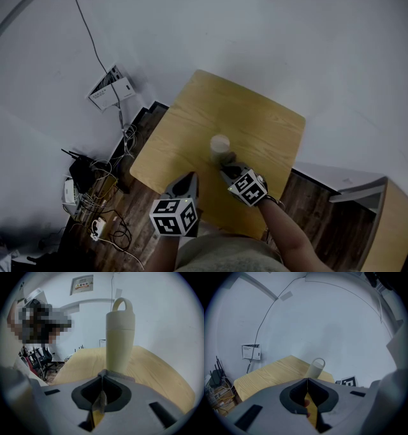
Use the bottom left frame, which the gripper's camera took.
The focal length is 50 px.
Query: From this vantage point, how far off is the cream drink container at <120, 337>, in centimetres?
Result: 9.1 centimetres.
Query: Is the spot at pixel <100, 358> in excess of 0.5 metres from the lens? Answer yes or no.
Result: No.
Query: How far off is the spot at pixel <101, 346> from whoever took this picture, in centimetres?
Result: 101.7 centimetres.
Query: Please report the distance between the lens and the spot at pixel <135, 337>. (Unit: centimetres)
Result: 46.6 centimetres.
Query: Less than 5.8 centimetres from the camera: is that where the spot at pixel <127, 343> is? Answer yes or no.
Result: No.
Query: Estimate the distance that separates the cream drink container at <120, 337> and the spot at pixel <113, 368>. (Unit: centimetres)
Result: 7.6 centimetres.
